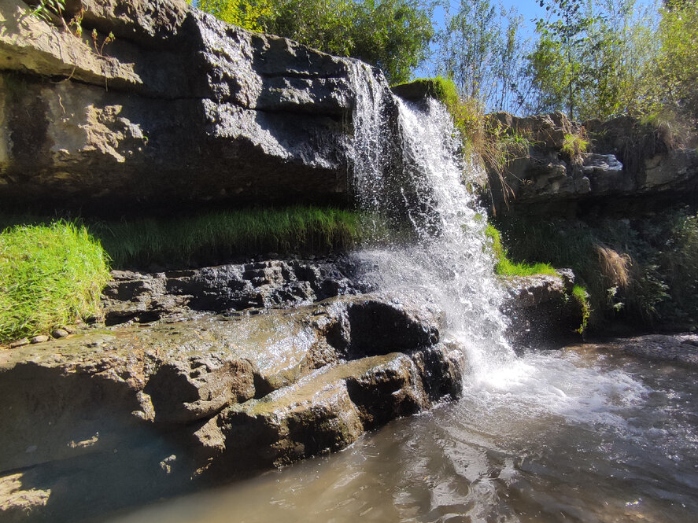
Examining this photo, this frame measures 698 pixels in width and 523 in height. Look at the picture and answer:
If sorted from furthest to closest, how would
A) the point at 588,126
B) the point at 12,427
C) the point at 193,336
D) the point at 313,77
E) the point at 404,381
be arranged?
1. the point at 588,126
2. the point at 313,77
3. the point at 404,381
4. the point at 193,336
5. the point at 12,427

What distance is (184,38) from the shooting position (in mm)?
4633

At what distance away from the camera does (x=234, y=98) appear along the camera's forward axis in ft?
15.7

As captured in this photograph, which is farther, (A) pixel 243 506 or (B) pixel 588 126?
(B) pixel 588 126

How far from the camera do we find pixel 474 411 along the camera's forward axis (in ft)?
11.7

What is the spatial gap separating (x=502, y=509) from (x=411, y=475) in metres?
0.58

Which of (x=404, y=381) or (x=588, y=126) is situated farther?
(x=588, y=126)

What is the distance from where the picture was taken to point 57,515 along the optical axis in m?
2.25

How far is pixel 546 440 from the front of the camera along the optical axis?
3.02 meters

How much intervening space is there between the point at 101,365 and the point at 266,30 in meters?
8.10

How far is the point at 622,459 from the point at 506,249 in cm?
509

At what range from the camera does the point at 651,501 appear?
2.28 metres

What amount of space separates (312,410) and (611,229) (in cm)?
817

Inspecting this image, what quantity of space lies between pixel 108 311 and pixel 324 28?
770cm

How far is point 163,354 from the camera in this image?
2.66 metres

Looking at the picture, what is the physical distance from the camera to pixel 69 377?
2365mm

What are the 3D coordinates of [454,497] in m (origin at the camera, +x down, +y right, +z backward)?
(1.37, 0.61, -2.36)

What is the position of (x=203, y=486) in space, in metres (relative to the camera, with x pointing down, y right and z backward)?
(1.40, -0.90, -2.54)

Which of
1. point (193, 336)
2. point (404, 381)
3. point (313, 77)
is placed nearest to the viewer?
point (193, 336)

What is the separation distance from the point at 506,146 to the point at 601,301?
322 centimetres

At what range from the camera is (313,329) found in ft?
11.4

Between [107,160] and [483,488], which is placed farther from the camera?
[107,160]

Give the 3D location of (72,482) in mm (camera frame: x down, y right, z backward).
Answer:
(1251, -1563, -2318)
